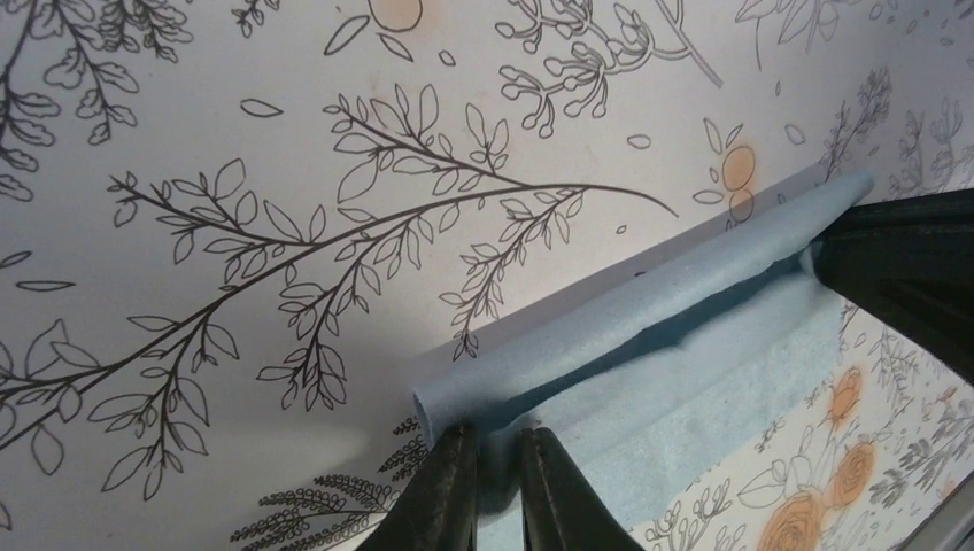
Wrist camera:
- Am I, at my fingertips, closer than 6 cm to the light blue cloth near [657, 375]? (yes/no)
- Yes.
